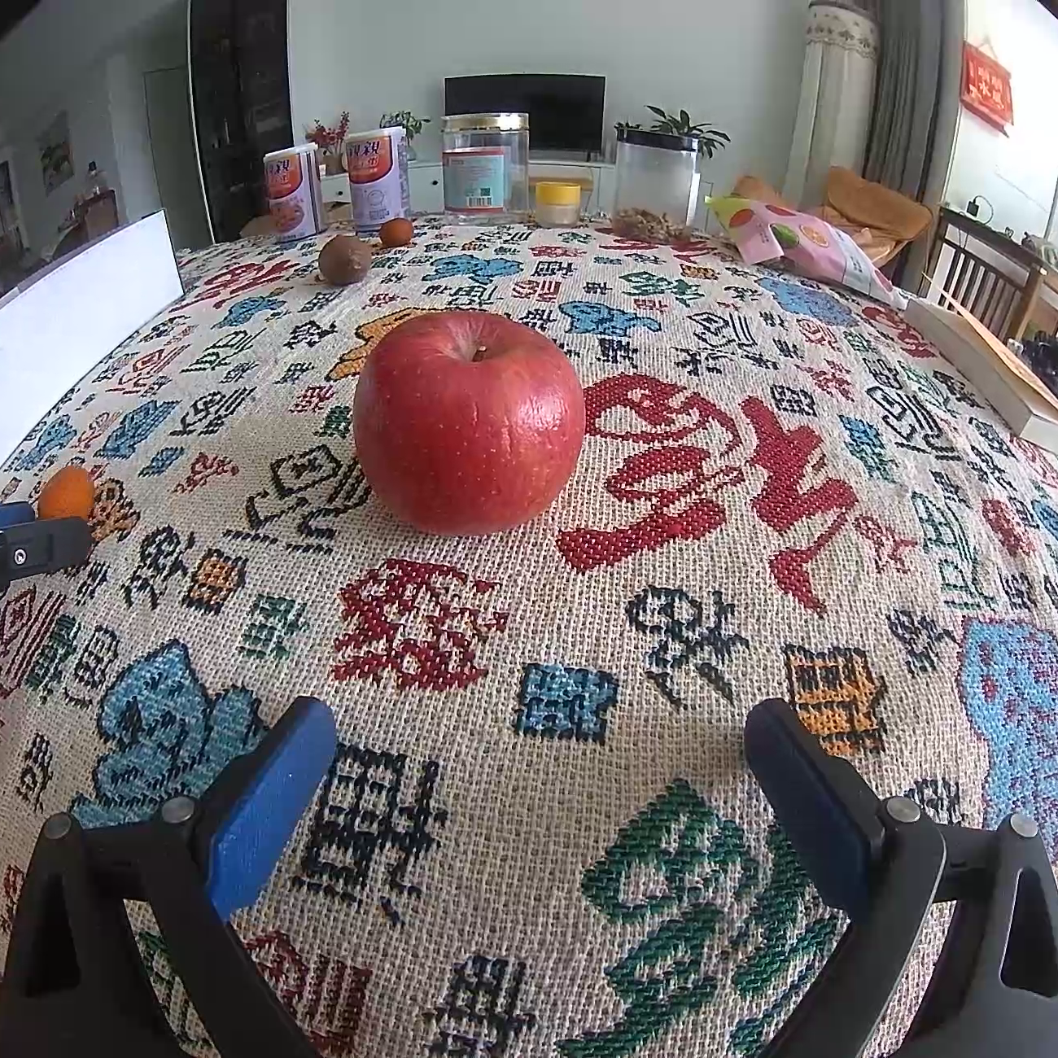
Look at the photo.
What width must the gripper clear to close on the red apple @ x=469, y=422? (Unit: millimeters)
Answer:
I'd say 62 millimeters.
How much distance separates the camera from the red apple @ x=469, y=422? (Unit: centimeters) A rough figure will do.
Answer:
About 11 centimeters from the camera.
